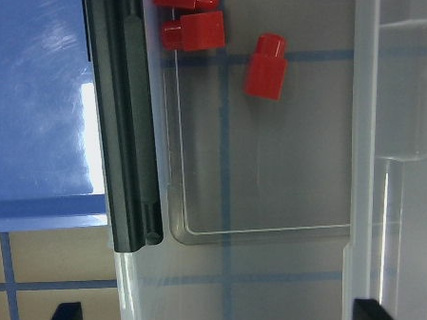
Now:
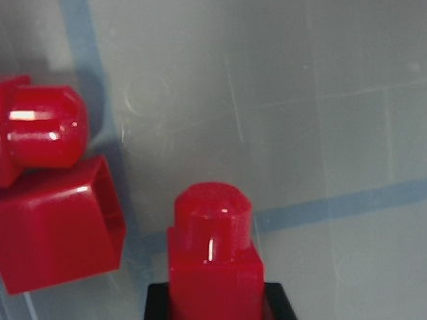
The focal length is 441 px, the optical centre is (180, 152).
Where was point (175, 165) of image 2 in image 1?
[246, 25]
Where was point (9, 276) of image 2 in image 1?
[188, 42]
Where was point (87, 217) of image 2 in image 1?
[218, 24]
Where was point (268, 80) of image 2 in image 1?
out of view
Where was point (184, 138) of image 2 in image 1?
[251, 14]
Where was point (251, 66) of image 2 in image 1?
out of view
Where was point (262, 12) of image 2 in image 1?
out of view
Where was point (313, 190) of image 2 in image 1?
[300, 44]
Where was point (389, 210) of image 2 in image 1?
[332, 59]
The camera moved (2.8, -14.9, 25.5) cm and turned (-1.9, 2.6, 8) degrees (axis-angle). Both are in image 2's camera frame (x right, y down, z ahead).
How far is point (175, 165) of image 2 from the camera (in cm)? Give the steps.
In image 1: (246, 25)
Lens distortion: small
Corrected for the turn = (246, 25) rotated by (1.9, -2.6, -8) degrees = (207, 3)
Parallax in y = 3 − 165 = -162 px
Pixels from centre = 3 − 152 = -149 px
Depth = (focal length × move down − pixels from centre × move ahead) / parallax = (441 × (-14.9) − (-149) × 25.5) / (-162) = (-6570.9 − (-3799.5)) / (-162) = -2771.4 / (-162) = 17.1 cm
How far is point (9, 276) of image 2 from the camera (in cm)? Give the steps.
In image 1: (188, 42)
Lens distortion: small
Corrected for the turn = (188, 42) rotated by (1.9, -2.6, -8) degrees = (151, 28)
Parallax in y = 28 − 276 = -248 px
Pixels from centre = 28 − 152 = -124 px
Depth = (focal length × move down − pixels from centre × move ahead) / parallax = (441 × (-14.9) − (-124) × 25.5) / (-248) = (-6570.9 − (-3162)) / (-248) = -3408.9 / (-248) = 13.7 cm
